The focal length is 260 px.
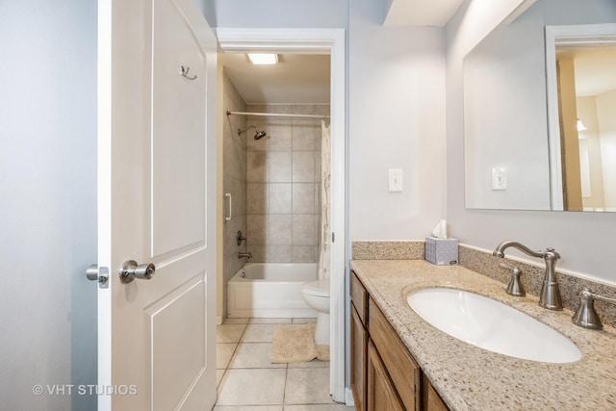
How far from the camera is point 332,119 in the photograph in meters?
1.46

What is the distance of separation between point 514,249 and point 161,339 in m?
1.36

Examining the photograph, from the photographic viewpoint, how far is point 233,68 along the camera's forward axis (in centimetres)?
246

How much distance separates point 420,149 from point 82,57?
149cm

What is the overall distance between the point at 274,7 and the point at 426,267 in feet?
5.33

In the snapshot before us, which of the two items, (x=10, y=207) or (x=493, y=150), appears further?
(x=493, y=150)

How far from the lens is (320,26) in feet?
4.80

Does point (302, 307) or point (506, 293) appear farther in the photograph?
point (302, 307)

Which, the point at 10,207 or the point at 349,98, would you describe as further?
the point at 349,98

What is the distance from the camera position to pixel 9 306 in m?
0.65

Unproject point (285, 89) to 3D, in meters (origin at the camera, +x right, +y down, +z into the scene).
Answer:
(-0.26, -1.31, 2.90)

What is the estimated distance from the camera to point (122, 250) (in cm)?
74

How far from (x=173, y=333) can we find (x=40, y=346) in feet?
1.28

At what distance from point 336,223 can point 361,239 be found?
0.16 meters

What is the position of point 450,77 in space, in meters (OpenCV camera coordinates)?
(0.77, -0.69, 1.39)

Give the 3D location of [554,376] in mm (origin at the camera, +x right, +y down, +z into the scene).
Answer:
(422, 293, 440)

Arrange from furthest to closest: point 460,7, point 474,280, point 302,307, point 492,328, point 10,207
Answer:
point 302,307 > point 460,7 > point 474,280 > point 492,328 > point 10,207

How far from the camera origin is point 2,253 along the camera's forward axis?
645mm

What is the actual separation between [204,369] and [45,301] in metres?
0.82

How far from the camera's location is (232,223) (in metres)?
2.76

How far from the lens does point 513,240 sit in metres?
1.00

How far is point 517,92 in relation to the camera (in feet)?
3.17

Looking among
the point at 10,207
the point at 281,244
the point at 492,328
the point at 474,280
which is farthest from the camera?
the point at 281,244
